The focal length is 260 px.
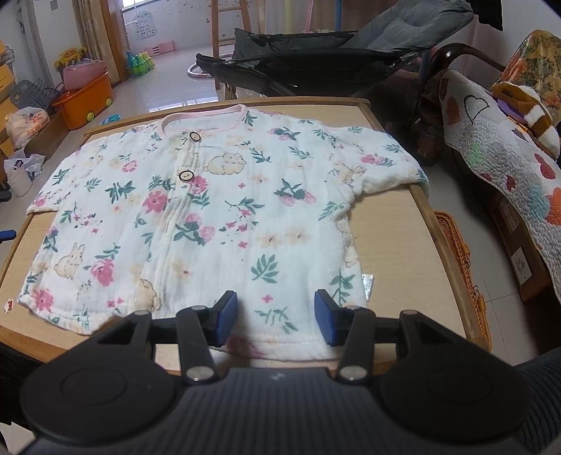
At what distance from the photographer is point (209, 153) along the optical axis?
10.78 inches

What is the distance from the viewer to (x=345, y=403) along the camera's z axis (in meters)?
0.045

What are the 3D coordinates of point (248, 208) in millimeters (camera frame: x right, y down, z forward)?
(-27, -16, 219)

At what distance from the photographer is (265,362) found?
143mm

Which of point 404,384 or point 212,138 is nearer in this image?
point 404,384

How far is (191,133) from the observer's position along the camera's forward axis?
30.1cm

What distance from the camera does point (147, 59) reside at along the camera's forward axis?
88.60 inches

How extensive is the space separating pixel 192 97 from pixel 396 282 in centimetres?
185.9

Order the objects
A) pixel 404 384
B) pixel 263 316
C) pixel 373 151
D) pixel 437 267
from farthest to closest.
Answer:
pixel 373 151 → pixel 437 267 → pixel 263 316 → pixel 404 384

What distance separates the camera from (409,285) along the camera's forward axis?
175 mm

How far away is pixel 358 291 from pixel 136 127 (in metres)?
0.369

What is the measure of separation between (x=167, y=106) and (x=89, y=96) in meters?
0.766

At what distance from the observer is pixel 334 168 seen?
9.68 inches

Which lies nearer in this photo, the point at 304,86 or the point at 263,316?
the point at 263,316

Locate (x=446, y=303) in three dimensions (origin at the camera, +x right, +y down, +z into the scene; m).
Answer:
(0.126, 0.057, 0.163)

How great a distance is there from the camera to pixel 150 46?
9.730 feet

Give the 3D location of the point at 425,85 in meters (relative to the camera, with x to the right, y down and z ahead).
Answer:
(0.650, -0.642, 0.917)

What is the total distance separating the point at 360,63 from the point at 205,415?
2.401 feet

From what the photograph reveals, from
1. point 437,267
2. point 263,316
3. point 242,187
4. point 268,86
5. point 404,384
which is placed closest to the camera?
point 404,384

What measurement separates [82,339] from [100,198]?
153 mm

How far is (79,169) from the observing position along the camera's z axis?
0.931 ft

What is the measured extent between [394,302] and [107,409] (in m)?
0.177

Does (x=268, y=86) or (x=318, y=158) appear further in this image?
(x=268, y=86)
